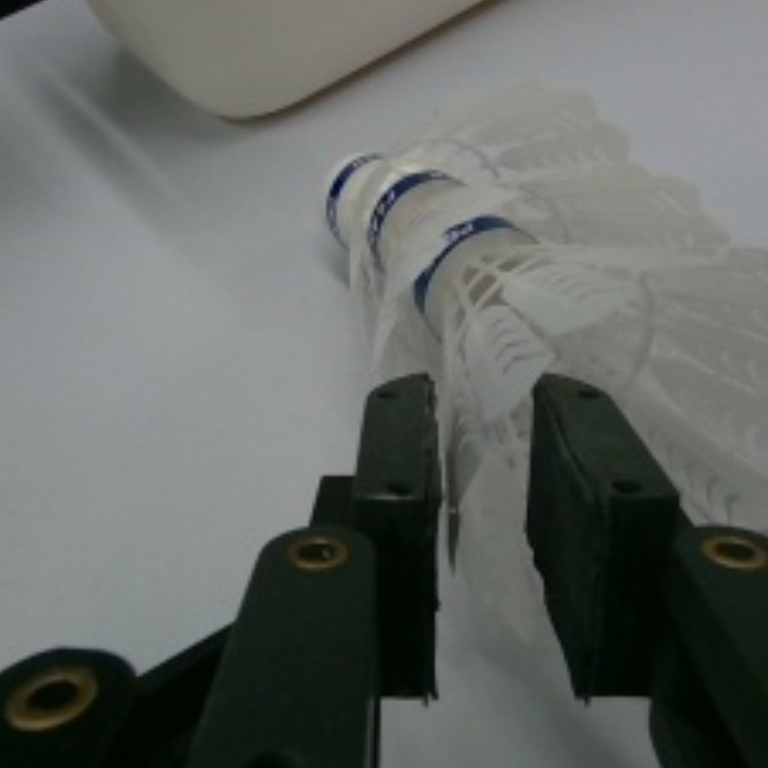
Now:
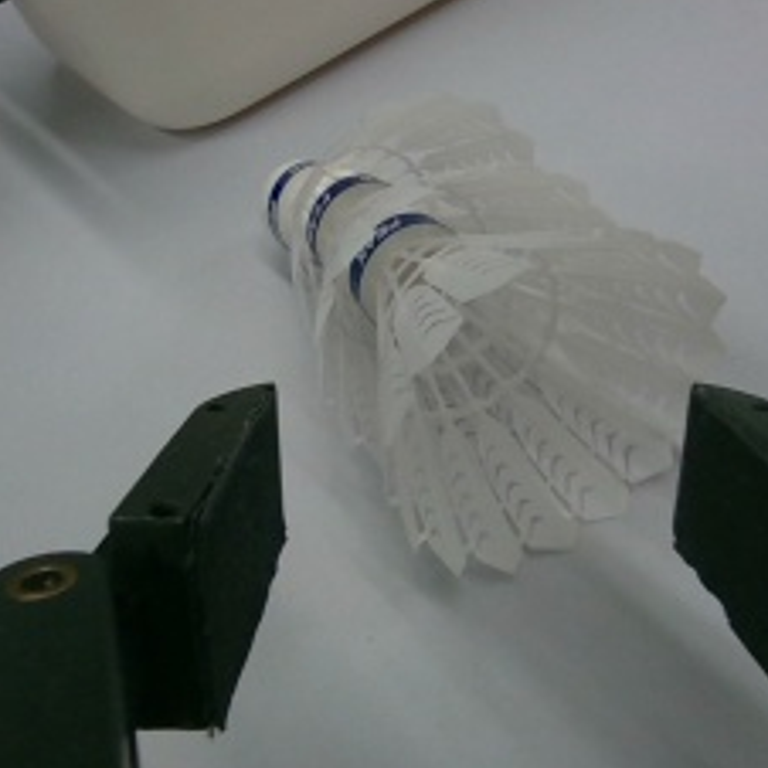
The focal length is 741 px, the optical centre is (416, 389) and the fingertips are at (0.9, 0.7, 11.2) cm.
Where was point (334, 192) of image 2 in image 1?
[400, 189]
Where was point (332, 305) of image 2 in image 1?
[396, 320]
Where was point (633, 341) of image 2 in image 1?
[744, 373]
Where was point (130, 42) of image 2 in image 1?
[190, 25]
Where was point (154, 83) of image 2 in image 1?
[214, 70]
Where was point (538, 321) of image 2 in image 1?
[628, 342]
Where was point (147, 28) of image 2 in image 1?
[208, 11]
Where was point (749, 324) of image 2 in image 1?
out of view
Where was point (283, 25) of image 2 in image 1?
[350, 9]
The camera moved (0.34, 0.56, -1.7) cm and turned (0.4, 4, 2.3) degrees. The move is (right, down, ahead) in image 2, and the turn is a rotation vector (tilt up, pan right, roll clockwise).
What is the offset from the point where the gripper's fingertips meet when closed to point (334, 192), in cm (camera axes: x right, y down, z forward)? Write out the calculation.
Same point in image 1: (400, 189)
Lens distortion: small
Corrected for the turn = (400, 189) rotated by (-0.4, -4, -2.3) degrees = (340, 196)
Disparity in x = 340 - 334 = 6 px, too small to triangulate
Estimated depth: about 17.0 cm
Right of the camera = (x - centre x) * depth / focal length = (334 - 416) * 17.0 / 741 = -1.9 cm
Down from the camera = (y - centre y) * depth / focal length = (192 - 389) * 17.0 / 741 = -4.5 cm
From the fingertips = (right, down, depth) - fingertips = (-1.9, -4.5, 17.0) - (0.9, 0.7, 11.2) = (-2.8, -5.2, 5.8) cm
Between the fingers? no
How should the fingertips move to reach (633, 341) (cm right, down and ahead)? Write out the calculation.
Same point in image 1: (744, 373)
Lens distortion: small
Corrected for the turn = (744, 373) rotated by (-0.4, -4, -2.3) degrees = (683, 367)
Disparity in x = 683 - 633 = 50 px
Pixels from centre = 683 - 416 = 267 px
Depth = (focal length * move right - pixels from centre * move ahead) / disparity = (741 * 0.34 - 267 * (-1.7)) / 50 = (251.94 - (-453.9)) / 50 = 705.84 / 50 = 14.1 cm
Right of the camera = (x - centre x) * depth / focal length = (633 - 416) * 14.1 / 741 = 4.1 cm
Down from the camera = (y - centre y) * depth / focal length = (341 - 389) * 14.1 / 741 = -0.9 cm
From the fingertips = (right, down, depth) - fingertips = (4.1, -0.9, 14.1) - (0.9, 0.7, 11.2) = (3.2, -1.6, 2.9) cm
Between the fingers? no
